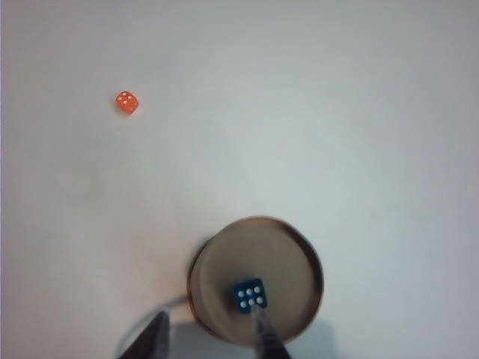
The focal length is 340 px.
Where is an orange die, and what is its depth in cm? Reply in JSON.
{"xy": [126, 102], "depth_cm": 24.9}
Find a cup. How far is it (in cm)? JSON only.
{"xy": [288, 262], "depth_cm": 14.4}
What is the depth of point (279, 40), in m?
0.29
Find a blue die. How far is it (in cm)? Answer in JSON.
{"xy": [248, 294], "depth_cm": 13.3}
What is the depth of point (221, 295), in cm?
13.7
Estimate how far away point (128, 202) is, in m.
0.24
